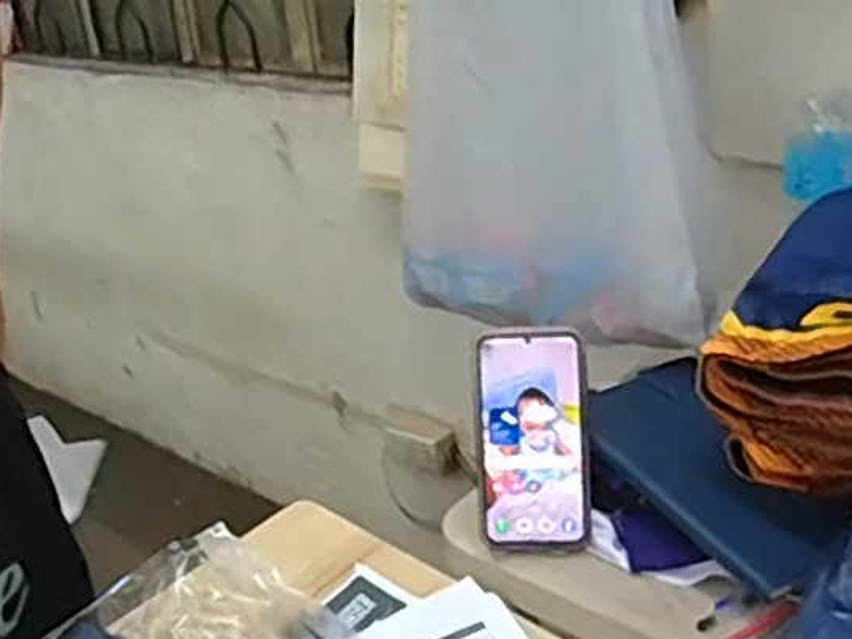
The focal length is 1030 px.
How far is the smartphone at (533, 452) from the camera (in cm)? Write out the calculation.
Opposite edges: (529, 329), (536, 548)
Actual size parallel to the image plane ≈ 16.1 cm
Apparent size = sqrt((536 - 529)^2 + (548 - 329)^2) = 219 px
Depth = focal length * actual size / apparent size = 1030 * 16.1 / 219 = 75.7 cm
